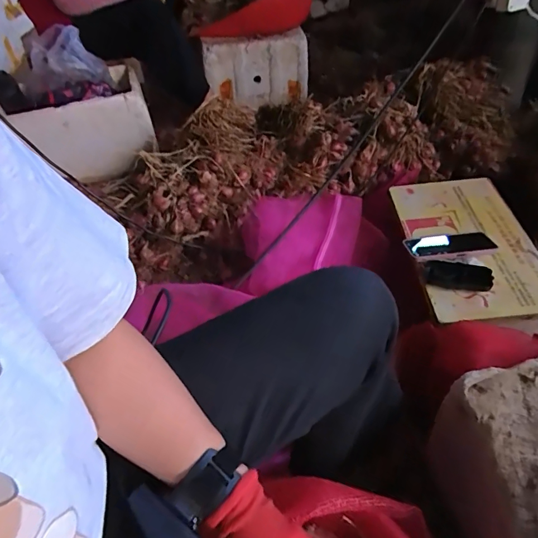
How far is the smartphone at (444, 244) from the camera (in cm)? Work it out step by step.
Edge pixels: (407, 250), (495, 243)
Real size across the view ~ 17.5 cm
Apparent size = sqrt((495 - 407)**2 + (250 - 243)**2) = 88 px
Focal length ~ 430 px
Distance from the camera = focal length * real size / apparent size = 430 * 17.5 / 88 = 85.5 cm
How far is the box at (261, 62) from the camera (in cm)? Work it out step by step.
Edge pixels: (203, 67), (308, 67)
Real size across the view ~ 40.7 cm
Apparent size = 308 - 203 = 105 px
Distance from the camera = focal length * real size / apparent size = 430 * 40.7 / 105 = 166.7 cm
